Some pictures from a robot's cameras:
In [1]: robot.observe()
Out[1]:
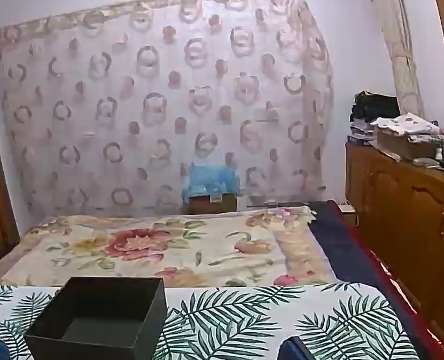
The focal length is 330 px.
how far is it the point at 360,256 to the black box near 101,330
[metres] 1.0 m
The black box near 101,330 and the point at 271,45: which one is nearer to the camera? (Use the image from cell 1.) the black box near 101,330
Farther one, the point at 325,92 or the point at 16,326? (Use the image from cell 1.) the point at 325,92
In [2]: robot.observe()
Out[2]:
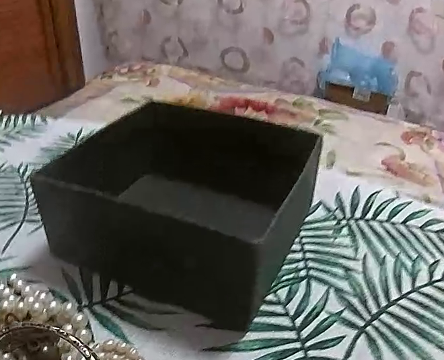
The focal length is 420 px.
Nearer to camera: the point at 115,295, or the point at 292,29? the point at 115,295
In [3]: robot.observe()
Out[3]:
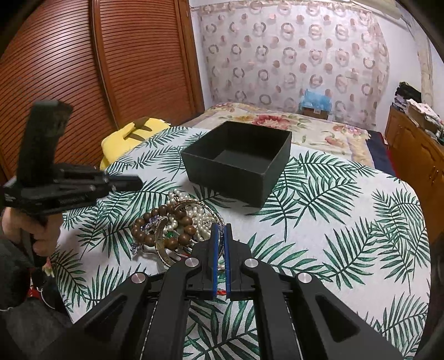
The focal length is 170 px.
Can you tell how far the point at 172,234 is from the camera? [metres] 0.2 m
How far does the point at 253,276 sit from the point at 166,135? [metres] 0.4 m
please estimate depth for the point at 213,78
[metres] 2.0 m
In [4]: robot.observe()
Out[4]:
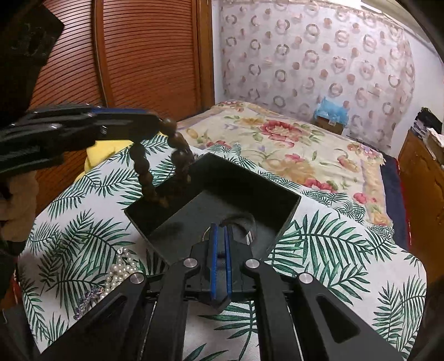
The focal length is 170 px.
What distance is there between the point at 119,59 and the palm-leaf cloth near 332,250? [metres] 1.0 m
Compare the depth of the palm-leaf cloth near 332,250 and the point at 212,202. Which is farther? the point at 212,202
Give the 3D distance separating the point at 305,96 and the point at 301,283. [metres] 2.0 m
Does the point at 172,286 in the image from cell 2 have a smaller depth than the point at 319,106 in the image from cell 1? yes
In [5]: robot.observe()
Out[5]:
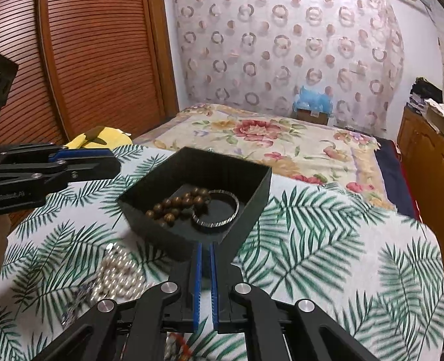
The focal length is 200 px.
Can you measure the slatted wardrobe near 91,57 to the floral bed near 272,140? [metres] 1.0 m
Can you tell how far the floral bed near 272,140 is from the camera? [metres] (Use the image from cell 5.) 1.0 m
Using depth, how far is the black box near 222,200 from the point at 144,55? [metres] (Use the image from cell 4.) 1.0 m
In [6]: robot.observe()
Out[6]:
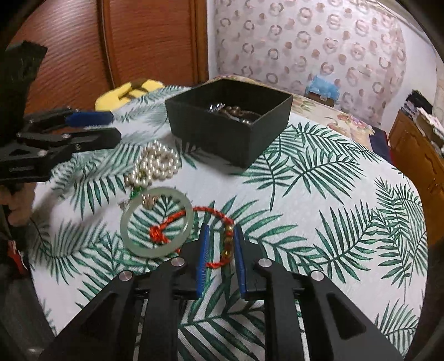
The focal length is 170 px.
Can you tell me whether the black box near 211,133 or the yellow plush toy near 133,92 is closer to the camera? the black box
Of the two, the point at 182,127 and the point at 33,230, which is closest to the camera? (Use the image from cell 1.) the point at 33,230
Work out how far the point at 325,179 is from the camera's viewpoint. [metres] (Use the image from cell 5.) 0.7 m
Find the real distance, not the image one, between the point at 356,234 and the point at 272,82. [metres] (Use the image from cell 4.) 1.9 m
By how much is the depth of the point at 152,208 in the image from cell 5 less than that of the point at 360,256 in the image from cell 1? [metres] 0.8 m
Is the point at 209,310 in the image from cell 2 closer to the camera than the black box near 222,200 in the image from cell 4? yes
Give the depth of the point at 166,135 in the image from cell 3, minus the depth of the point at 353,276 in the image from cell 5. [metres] 0.3 m
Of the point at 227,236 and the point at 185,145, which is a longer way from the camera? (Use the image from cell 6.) the point at 185,145
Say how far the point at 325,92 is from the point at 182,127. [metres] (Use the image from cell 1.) 1.0 m
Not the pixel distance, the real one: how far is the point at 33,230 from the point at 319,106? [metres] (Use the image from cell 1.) 1.9 m
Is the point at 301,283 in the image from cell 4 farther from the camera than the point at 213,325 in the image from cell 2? no
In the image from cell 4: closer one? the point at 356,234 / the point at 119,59 the point at 356,234
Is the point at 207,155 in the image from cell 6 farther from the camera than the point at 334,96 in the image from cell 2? no
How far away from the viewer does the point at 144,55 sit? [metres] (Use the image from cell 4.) 0.7 m
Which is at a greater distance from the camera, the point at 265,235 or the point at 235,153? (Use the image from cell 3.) the point at 235,153
